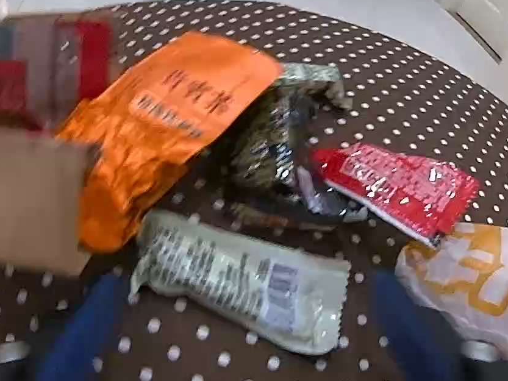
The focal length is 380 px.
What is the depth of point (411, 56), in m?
0.239
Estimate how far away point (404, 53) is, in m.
0.239
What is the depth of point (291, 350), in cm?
11.2
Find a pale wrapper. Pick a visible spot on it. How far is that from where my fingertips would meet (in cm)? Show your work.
Where the fingertips would meet: pixel (243, 273), depth ≈ 13.1 cm
Pale wrapper: pixel (241, 286), depth ≈ 12.2 cm
Forward = object depth - fingertip depth = 12.2 - 13.1 = -0.9 cm
Right of the fingertips ≈ -0.1 cm
Down from the fingertips ≈ 0.2 cm
Total distance = √(forward² + right² + down²) = √((-0.9)² + (-0.1)² + 0.2²) = 0.9 cm
